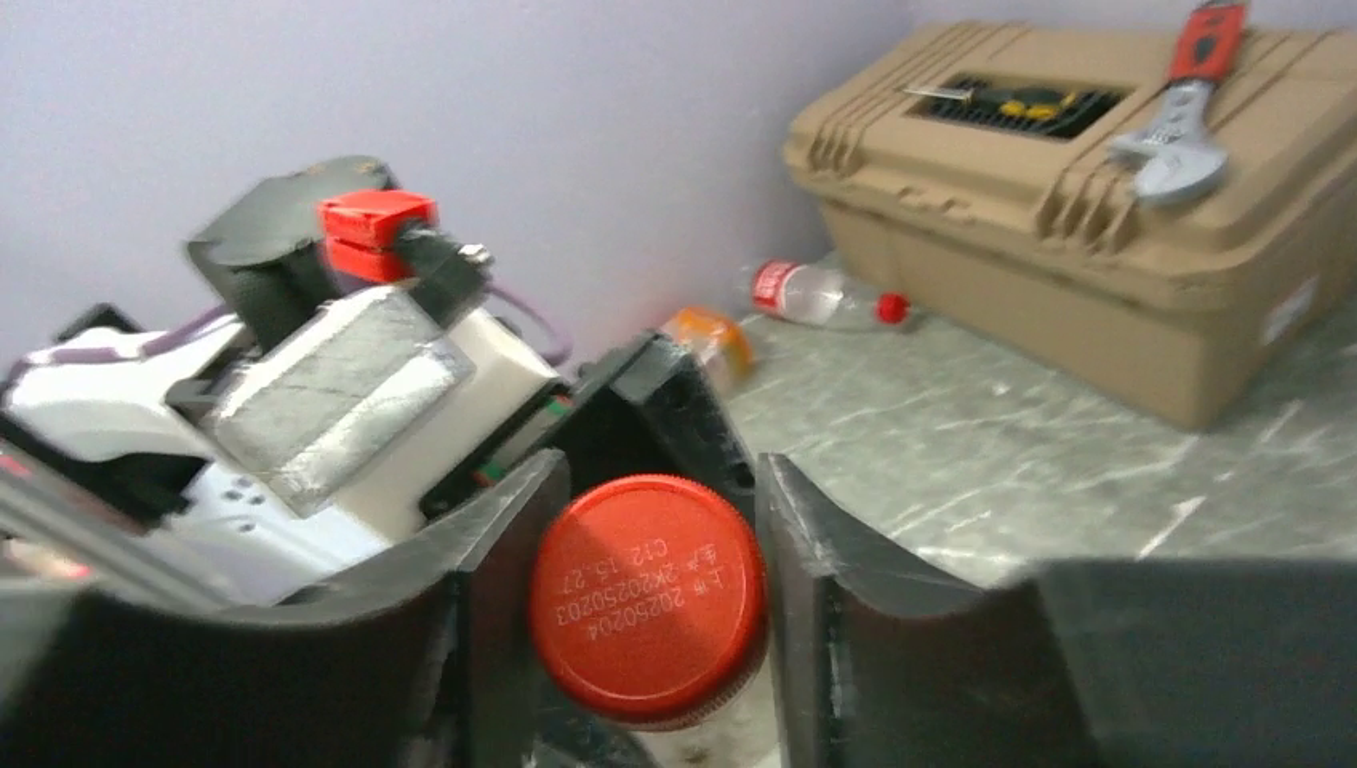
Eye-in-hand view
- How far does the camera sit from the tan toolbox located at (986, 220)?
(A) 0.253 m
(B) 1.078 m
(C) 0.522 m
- (C) 0.522 m
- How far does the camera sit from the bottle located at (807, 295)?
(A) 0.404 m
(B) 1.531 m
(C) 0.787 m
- (C) 0.787 m
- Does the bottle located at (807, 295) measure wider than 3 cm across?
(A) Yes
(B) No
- (A) Yes
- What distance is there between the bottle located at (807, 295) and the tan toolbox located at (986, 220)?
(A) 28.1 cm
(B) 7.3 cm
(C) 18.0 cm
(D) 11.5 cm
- (A) 28.1 cm
